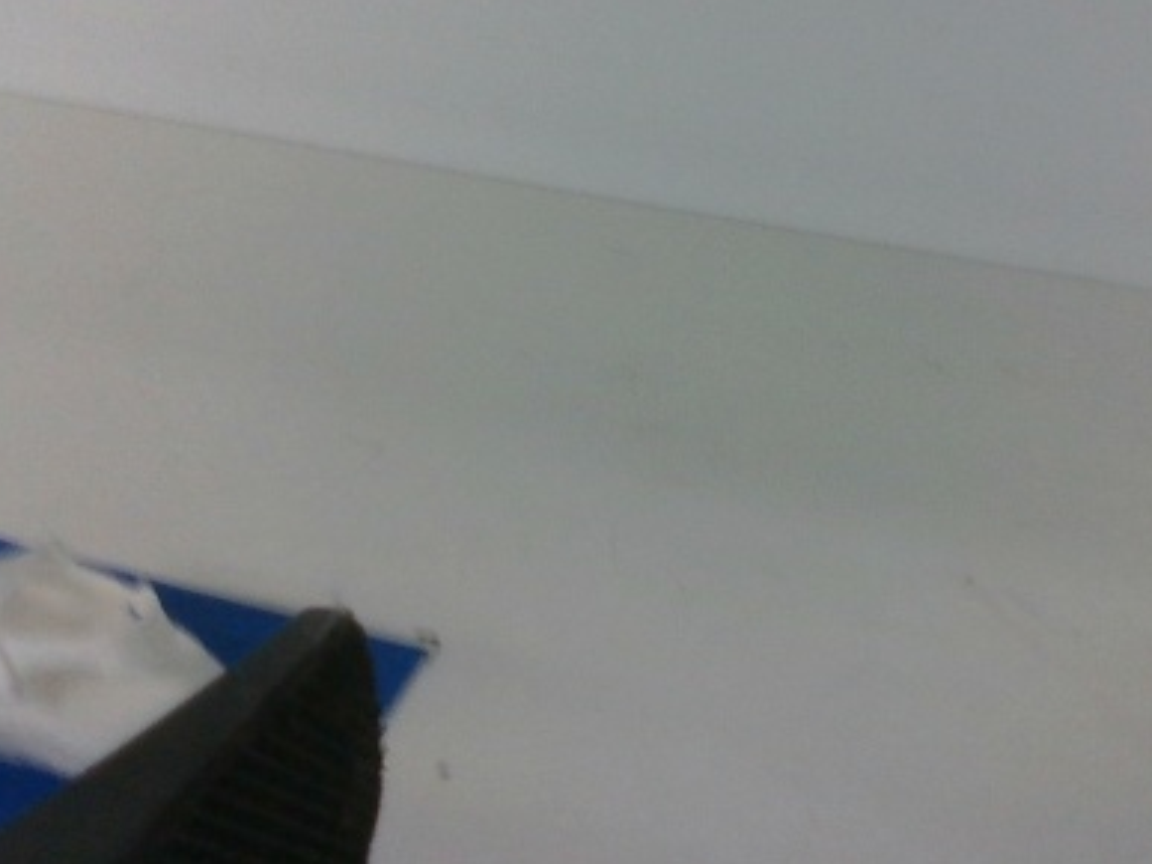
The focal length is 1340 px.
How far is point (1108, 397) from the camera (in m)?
0.561
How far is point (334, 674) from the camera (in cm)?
10.5
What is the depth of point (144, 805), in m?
0.082
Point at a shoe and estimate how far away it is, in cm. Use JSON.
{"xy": [10, 656], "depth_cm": 36.2}
